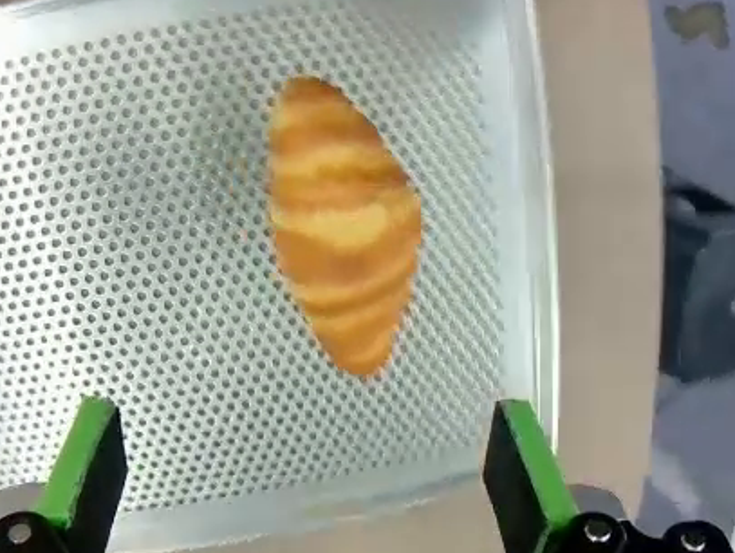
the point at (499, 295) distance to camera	35.7 cm
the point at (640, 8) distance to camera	33.1 cm
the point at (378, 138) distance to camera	28.6 cm
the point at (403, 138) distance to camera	32.0 cm
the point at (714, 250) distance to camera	94.0 cm
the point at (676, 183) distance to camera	131.7 cm
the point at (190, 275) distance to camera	31.6 cm
